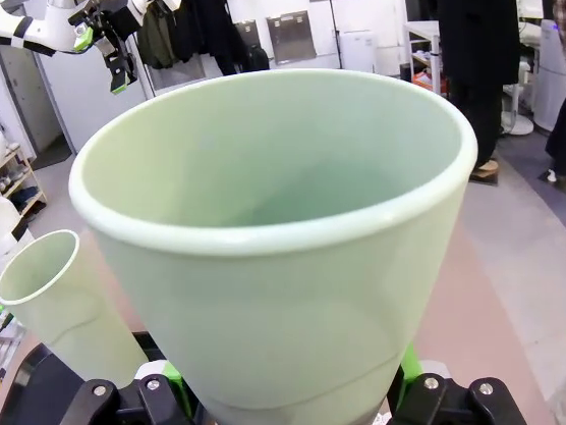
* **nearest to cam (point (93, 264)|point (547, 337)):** point (93, 264)
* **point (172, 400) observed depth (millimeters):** 89
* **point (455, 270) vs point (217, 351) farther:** point (455, 270)
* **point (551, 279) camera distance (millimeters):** 1288
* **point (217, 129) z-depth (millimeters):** 106
